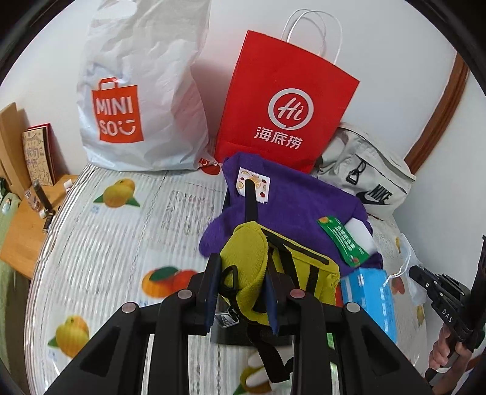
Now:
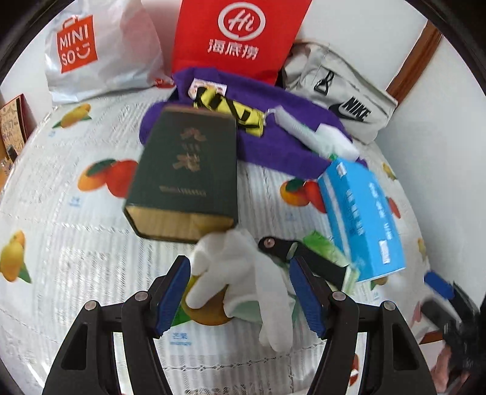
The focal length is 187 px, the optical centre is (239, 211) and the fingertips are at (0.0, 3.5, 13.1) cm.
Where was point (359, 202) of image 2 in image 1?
[369, 308]
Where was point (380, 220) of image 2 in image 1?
[382, 317]
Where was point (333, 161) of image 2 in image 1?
[355, 269]
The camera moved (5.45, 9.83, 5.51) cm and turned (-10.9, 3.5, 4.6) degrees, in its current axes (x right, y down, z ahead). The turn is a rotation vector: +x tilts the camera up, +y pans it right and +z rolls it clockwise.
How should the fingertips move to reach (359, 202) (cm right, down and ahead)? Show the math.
In image 1: (369, 308)
Lens distortion: too large to triangulate
Depth by eye ≈ 18.0 cm
Right of the camera ≈ 13.5 cm
Down from the camera ≈ -0.9 cm
From the fingertips = (right, down, depth) − fingertips = (13.5, -0.9, 18.0) − (0.0, 3.5, 13.1) = (13.5, -4.4, 4.9) cm
Between the fingers? no
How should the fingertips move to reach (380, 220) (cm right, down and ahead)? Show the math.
In image 1: (382, 317)
Lens distortion: too large to triangulate
Depth by eye ≈ 17.3 cm
Right of the camera ≈ 16.5 cm
Down from the camera ≈ 1.1 cm
From the fingertips = (right, down, depth) − fingertips = (16.5, 1.1, 17.3) − (0.0, 3.5, 13.1) = (16.5, -2.4, 4.2) cm
Between the fingers? no
